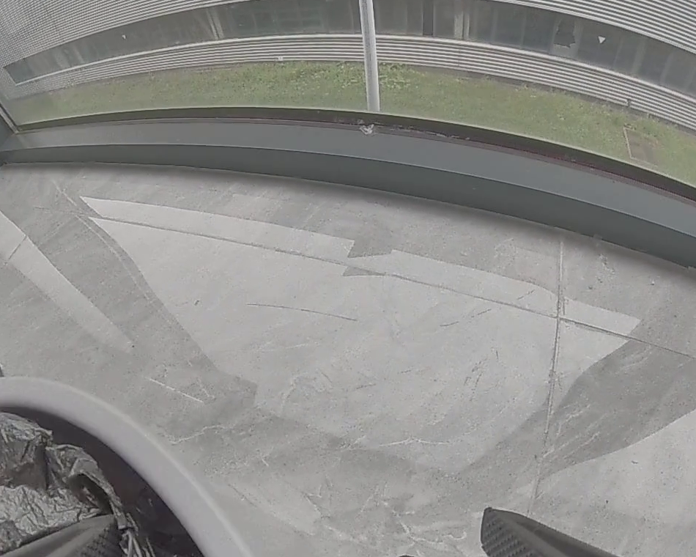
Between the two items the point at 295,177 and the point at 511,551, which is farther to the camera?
the point at 295,177

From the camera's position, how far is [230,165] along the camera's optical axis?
20.73 inches

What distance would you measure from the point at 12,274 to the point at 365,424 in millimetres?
586

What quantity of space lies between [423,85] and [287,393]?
1.272ft

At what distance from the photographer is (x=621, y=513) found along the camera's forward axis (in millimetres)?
252

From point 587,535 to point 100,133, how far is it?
87.5 cm

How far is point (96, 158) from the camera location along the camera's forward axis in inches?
23.69

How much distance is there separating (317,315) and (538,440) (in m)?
0.24

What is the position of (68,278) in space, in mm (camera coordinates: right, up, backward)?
(-386, 8, -447)

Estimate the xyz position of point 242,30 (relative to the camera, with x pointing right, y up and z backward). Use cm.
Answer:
(-12.7, 32.9, -44.8)

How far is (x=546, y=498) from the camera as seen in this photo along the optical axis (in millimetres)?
268

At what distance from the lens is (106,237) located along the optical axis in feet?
1.59

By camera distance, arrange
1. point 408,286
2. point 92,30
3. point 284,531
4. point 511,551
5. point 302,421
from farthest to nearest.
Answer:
point 92,30, point 408,286, point 302,421, point 284,531, point 511,551

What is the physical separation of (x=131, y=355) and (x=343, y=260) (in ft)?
0.84

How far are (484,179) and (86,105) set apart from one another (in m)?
0.72

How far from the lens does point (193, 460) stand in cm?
30.1

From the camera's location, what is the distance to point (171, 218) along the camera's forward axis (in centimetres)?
49.0

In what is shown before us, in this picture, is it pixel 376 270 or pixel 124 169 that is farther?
pixel 124 169

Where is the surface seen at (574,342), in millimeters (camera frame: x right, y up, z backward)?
(222, -57, -347)

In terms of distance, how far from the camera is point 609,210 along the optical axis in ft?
1.27

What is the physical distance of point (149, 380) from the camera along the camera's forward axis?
1.146ft

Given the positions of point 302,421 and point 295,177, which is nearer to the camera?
point 302,421

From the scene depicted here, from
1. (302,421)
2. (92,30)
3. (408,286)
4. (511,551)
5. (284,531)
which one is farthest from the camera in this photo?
(92,30)
